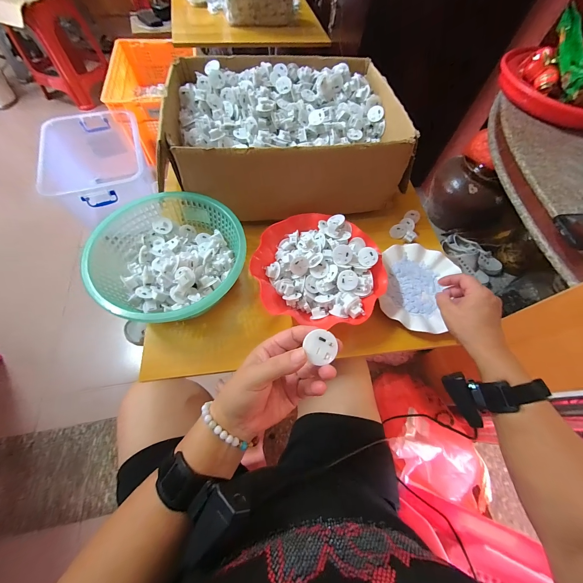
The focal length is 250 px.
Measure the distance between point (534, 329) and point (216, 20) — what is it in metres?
1.58

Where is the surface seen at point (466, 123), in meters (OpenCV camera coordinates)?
(0.748, -0.719, 1.078)

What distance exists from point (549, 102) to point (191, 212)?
89.3cm

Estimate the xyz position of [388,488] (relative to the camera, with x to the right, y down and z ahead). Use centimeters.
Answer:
(15.9, 32.2, 41.4)

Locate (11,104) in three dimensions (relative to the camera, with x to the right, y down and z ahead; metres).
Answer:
(-1.660, -1.109, 1.498)

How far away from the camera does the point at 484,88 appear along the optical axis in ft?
3.32

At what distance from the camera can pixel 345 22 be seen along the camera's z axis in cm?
91.0

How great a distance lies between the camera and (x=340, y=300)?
41.4 centimetres

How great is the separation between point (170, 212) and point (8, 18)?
1.59m

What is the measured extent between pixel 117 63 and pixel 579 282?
194.5cm

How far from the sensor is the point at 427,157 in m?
1.33

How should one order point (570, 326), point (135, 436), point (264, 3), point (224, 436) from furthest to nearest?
point (264, 3) → point (570, 326) → point (135, 436) → point (224, 436)

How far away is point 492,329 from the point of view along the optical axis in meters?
0.35

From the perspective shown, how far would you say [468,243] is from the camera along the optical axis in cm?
106.4

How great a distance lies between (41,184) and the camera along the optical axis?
88.1cm

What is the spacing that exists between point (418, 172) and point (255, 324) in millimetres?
1404

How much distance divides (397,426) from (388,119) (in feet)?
2.58

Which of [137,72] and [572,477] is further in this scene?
[137,72]

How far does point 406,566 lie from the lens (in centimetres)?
18.7

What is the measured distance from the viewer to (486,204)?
96.6 centimetres

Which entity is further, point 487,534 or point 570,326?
point 570,326

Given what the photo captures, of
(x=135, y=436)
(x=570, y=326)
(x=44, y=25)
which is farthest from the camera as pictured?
(x=44, y=25)
